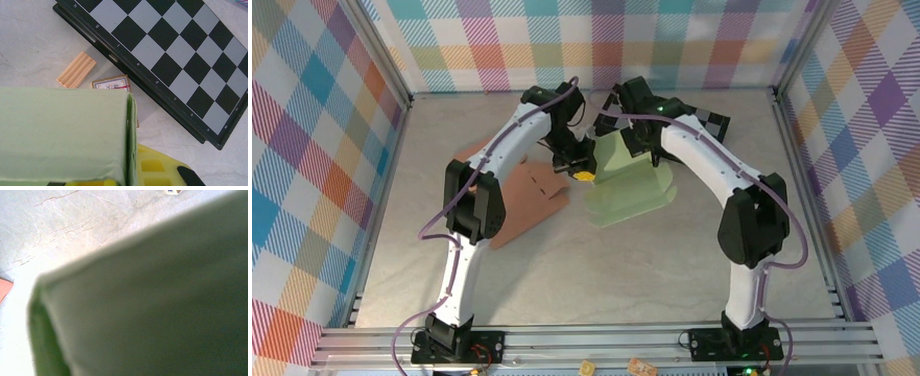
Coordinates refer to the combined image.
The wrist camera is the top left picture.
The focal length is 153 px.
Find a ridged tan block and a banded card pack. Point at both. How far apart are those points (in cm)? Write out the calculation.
Ridged tan block: pixel (77, 69), depth: about 23.0 cm
Banded card pack: pixel (112, 83), depth: about 23.7 cm
Gap in the image plane: about 5.7 cm
Depth gap = 23.7 - 23.0 = 0.7 cm
Total distance = sqrt(gap in the image plane^2 + depth gap^2) = sqrt(5.7^2 + 0.7^2) = 5.7 cm
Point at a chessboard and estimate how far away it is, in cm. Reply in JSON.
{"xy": [166, 51], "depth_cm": 23.8}
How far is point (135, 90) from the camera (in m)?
0.265
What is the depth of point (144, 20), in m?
0.231
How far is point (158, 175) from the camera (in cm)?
5.8
